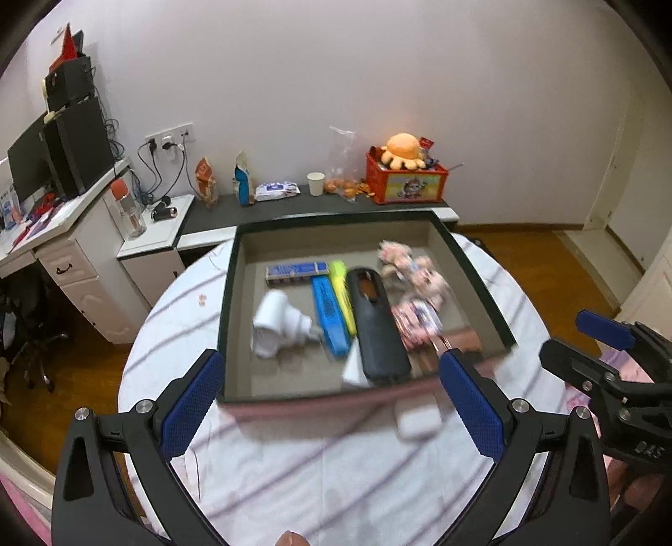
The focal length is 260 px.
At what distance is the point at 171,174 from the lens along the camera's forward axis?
97.2 centimetres

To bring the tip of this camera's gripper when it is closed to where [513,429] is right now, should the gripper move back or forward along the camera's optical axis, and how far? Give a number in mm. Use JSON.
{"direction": "back", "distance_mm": 76}

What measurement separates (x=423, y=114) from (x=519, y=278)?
1.110 meters

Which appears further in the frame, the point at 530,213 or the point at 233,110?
the point at 530,213

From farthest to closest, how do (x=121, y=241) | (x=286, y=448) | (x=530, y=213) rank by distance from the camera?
(x=530, y=213), (x=121, y=241), (x=286, y=448)

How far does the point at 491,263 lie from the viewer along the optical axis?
1.157ft

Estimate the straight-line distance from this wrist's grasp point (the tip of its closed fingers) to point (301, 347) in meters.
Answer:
0.141

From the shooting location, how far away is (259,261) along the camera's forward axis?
35.1 centimetres

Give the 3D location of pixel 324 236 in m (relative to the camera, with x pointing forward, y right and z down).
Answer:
(0.355, -0.007, -0.055)

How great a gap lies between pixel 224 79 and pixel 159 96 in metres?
0.297

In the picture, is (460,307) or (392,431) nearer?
(392,431)

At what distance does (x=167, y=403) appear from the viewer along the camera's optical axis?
6.6 centimetres

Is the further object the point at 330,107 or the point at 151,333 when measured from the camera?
the point at 330,107

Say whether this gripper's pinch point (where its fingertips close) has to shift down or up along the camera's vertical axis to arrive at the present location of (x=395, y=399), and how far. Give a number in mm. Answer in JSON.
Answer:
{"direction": "down", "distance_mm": 77}

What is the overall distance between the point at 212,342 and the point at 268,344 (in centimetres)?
7.3

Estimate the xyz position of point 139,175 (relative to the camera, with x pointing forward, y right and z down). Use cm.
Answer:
(92.3, -90.9, -48.3)

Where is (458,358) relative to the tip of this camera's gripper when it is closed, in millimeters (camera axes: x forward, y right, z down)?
(-36, 54, -1)

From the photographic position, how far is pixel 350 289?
0.282 meters

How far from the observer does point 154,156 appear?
882mm

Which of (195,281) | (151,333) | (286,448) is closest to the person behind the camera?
(286,448)

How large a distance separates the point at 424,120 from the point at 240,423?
50.90 inches

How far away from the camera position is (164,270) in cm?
90.2

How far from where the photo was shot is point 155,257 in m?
0.846

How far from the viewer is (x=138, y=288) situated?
94.9 centimetres

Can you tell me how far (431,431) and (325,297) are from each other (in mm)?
182

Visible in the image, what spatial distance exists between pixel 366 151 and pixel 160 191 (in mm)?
1004

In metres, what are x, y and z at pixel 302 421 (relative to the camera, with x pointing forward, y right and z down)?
(0.211, -0.025, 0.133)
